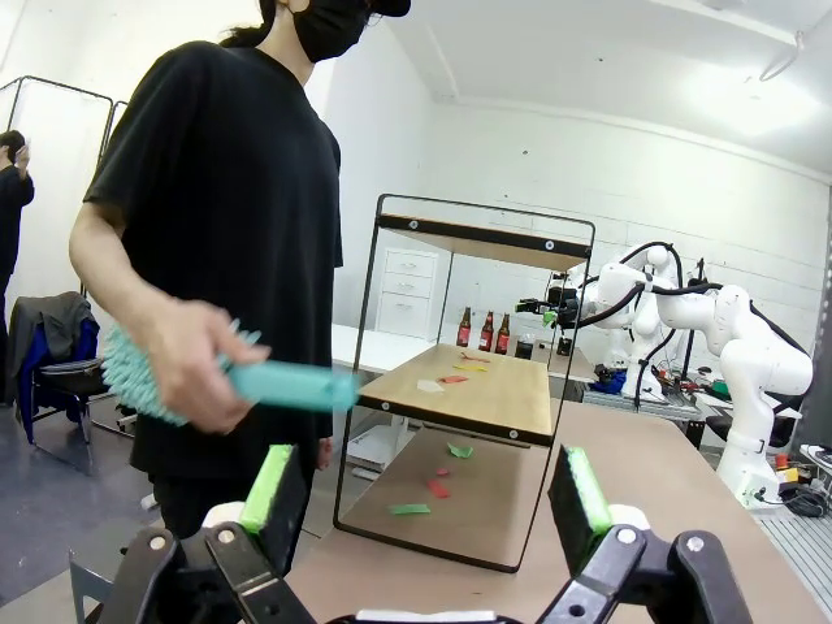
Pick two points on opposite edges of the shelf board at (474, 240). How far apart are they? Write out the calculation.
True size ≈ 19.8 cm
Opposite edges: (378, 224), (585, 259)
Apparent size = sqrt((585 - 378)^2 + (259 - 224)^2) = 210 px
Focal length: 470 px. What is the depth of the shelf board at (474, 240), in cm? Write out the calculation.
Depth = focal length * true size / apparent size = 470 * 19.8 / 210 = 44.3 cm
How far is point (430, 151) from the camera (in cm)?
402.9
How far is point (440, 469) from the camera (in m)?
0.685
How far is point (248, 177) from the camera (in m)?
0.555
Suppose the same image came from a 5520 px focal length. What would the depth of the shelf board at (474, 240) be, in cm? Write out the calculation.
Depth = focal length * true size / apparent size = 5520 * 19.8 / 210 = 520.5 cm
